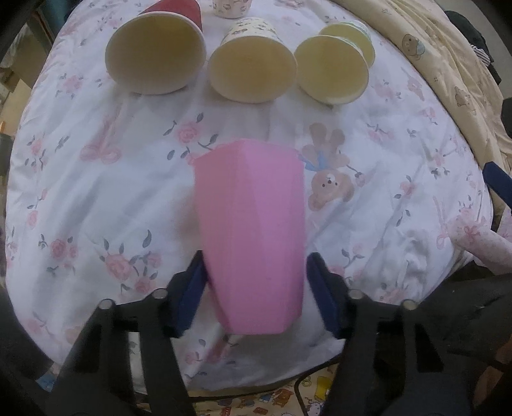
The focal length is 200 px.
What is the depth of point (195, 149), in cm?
14.7
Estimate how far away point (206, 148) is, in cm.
14.9
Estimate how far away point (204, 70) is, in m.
0.154
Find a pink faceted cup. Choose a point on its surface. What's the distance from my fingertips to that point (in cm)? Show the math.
Where the fingertips would meet: pixel (256, 256), depth ≈ 13.1 cm
Pink faceted cup: pixel (253, 230), depth ≈ 8.7 cm
Ahead = object depth − fingertip depth = 8.7 − 13.1 = -4.4 cm
Right of the fingertips ≈ -0.1 cm
Down from the fingertips ≈ -2.3 cm
Straight-line distance = √(ahead² + right² + down²) = √((-4.4)² + (-0.1)² + (-2.3)²) = 5.0 cm
